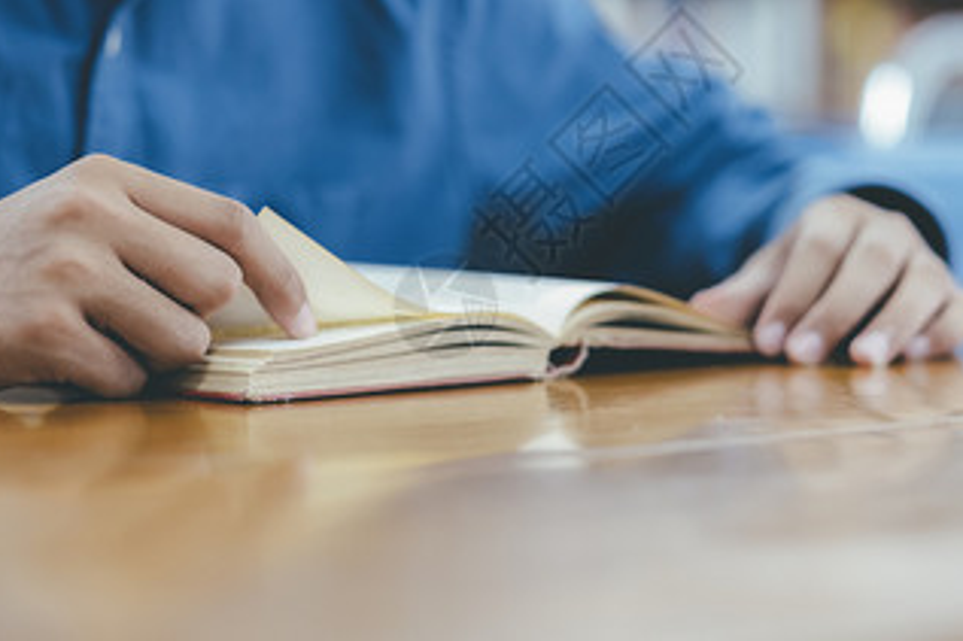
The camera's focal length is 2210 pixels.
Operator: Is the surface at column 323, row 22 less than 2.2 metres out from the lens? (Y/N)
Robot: Y
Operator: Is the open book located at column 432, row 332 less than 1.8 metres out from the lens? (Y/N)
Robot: Y
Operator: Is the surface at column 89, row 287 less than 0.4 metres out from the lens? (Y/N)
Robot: N
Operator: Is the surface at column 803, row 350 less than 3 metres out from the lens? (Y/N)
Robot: Y
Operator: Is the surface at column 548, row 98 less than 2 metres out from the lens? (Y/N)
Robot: Y
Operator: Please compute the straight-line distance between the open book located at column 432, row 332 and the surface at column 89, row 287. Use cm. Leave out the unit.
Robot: 17.0
